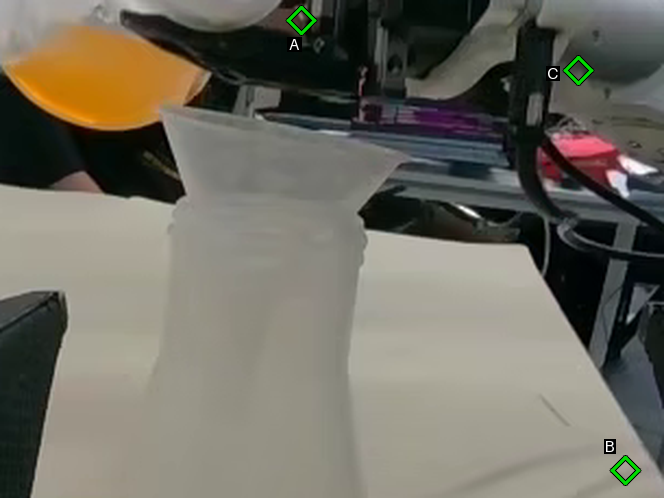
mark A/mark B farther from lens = Mark B.
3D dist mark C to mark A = 4.1 inches.
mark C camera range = 11.7 inches.
